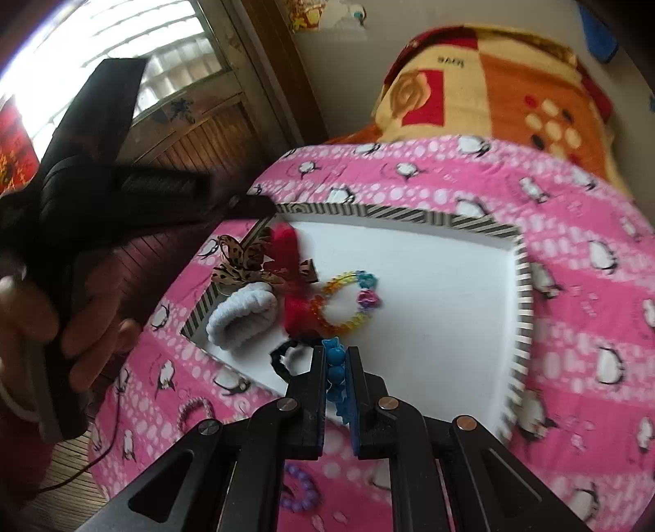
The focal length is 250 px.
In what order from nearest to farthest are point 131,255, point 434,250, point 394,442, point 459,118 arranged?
1. point 394,442
2. point 434,250
3. point 459,118
4. point 131,255

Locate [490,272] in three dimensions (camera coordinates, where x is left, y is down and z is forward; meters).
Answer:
(-0.167, -0.019, 0.224)

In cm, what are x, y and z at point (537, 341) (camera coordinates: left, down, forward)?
(-19.1, 4.7, 17.1)

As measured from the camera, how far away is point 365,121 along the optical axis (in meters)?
0.629

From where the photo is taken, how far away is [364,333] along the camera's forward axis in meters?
0.231

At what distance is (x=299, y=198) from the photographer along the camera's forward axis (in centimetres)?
39.0

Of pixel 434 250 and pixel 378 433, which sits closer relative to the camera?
pixel 378 433

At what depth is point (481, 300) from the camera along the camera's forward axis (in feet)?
0.694

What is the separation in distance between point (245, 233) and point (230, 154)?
1.028 ft

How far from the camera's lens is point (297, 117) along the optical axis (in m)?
0.618

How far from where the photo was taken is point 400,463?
5.3 cm

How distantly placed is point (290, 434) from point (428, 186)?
1.084ft

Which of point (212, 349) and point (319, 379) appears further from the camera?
point (212, 349)

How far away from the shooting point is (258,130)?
1.851 ft

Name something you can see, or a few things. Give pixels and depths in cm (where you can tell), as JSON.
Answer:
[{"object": "white fluffy scrunchie", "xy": [242, 315], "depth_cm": 24.3}, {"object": "black scrunchie", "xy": [287, 360], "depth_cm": 23.5}, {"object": "rainbow bead bracelet", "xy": [348, 303]}, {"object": "leopard bow", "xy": [240, 262], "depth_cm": 27.9}, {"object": "blue bead bracelet", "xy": [337, 364]}]

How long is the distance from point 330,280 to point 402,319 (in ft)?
0.303

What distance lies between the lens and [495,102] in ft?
0.906

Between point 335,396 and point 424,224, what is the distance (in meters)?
0.220
